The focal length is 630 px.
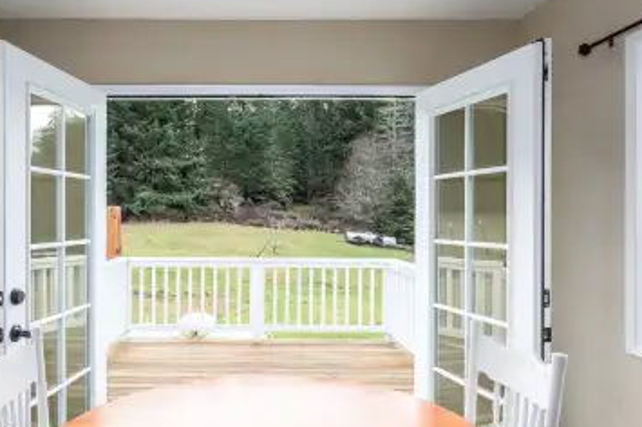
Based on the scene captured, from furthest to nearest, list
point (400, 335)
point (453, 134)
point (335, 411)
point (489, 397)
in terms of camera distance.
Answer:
point (400, 335) > point (453, 134) > point (489, 397) > point (335, 411)

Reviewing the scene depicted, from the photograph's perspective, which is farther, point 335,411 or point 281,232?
point 281,232

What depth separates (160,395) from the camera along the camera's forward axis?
1.86m

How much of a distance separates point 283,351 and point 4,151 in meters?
3.78

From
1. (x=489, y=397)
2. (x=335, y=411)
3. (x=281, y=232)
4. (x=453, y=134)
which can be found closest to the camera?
(x=335, y=411)

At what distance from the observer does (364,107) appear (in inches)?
336

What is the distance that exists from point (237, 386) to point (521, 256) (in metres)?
1.24

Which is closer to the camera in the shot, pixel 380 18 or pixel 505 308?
pixel 505 308

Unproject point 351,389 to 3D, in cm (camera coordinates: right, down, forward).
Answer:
(10, 56, 196)

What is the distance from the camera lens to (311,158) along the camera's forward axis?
335 inches

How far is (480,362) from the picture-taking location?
1.91 metres

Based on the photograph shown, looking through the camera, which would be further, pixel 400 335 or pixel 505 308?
pixel 400 335

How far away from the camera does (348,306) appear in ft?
20.8

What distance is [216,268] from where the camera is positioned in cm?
628

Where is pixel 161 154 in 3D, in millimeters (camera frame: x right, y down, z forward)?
(-2201, -799, 8587)

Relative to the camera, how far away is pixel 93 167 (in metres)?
3.16

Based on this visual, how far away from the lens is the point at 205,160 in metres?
8.56

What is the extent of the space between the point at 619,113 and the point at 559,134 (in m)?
0.45

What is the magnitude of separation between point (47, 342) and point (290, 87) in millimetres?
1733

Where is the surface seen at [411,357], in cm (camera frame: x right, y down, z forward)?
(79, 128, 555)

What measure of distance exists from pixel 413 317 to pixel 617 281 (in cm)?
303

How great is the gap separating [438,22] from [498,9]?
29 cm

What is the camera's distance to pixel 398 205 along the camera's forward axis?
813cm
